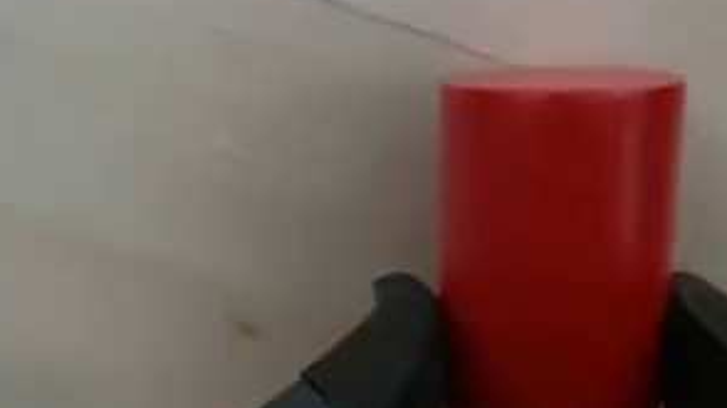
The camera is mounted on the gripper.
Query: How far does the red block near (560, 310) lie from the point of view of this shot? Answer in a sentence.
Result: The distance between the lens and the red block near (560, 310) is 8.7 centimeters.
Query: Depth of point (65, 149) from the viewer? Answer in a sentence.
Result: Point (65, 149) appears at a camera distance of 11.9 centimeters.
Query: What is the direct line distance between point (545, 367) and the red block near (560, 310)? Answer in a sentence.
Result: Going straight from point (545, 367) to the red block near (560, 310) covers 0.7 centimeters.
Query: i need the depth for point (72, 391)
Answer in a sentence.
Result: From the viewpoint of this photo, point (72, 391) is 12.9 centimeters away.
